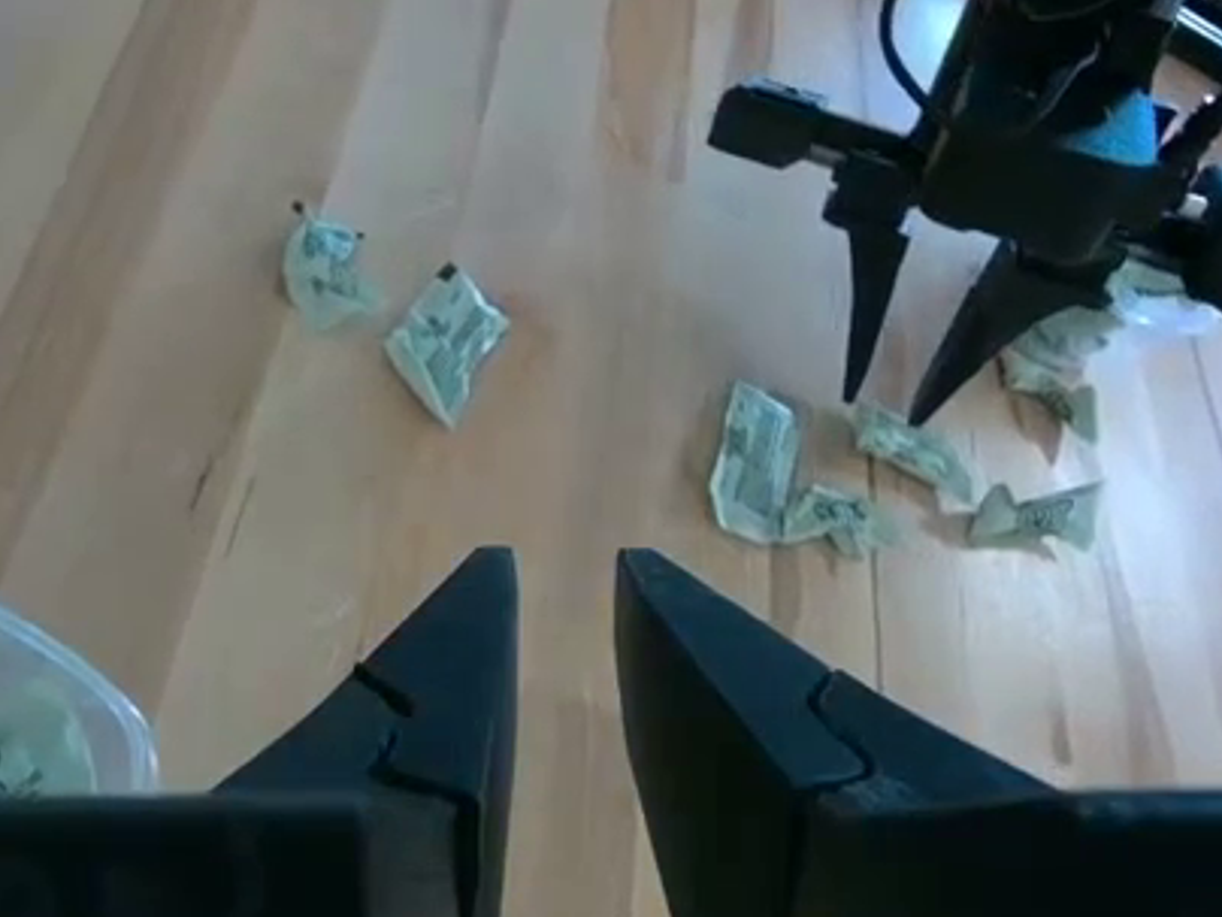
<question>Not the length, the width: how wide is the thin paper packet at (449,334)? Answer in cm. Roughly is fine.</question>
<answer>3 cm</answer>
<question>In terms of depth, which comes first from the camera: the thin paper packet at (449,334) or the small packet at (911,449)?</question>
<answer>Looks like the thin paper packet.</answer>
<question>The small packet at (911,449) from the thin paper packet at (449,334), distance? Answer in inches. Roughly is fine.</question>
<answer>It comes to 7 in.</answer>
